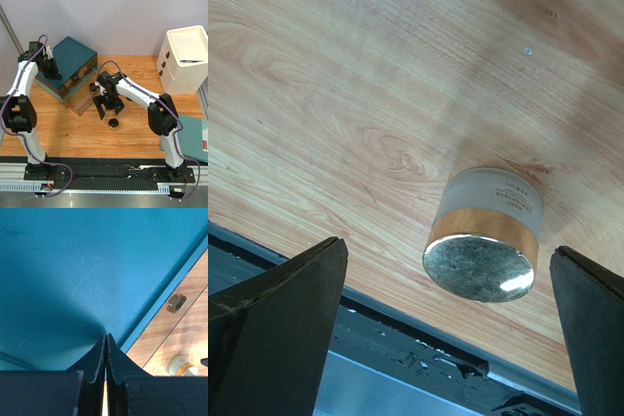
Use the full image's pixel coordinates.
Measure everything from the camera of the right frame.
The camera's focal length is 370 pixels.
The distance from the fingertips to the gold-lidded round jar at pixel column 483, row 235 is 2.3 centimeters.
